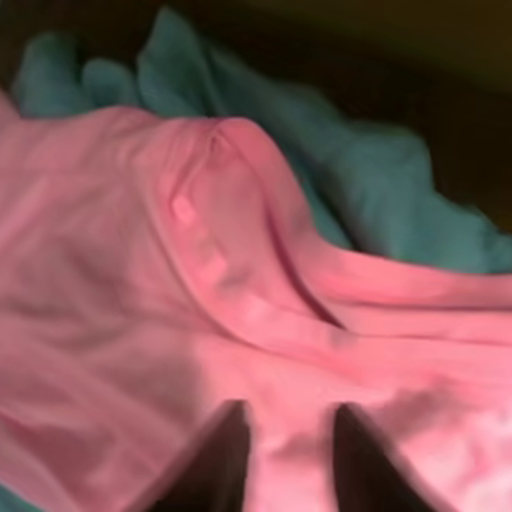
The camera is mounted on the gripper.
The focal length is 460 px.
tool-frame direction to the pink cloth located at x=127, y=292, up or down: down
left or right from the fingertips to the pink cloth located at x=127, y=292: left
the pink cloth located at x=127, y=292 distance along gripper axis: 16.5 cm
